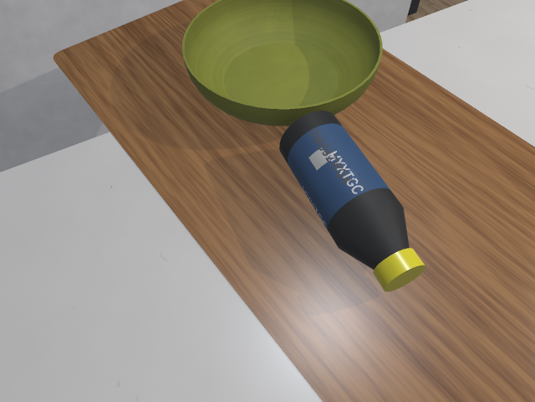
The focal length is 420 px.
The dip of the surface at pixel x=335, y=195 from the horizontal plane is 42°.
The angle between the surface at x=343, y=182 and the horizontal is 21°.
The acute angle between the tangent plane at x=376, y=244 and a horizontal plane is 42°.
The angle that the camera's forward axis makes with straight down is 35°.
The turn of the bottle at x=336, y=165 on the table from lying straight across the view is 66°.
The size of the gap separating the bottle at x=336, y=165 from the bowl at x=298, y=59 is 1cm.
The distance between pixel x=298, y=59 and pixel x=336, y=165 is 18cm.
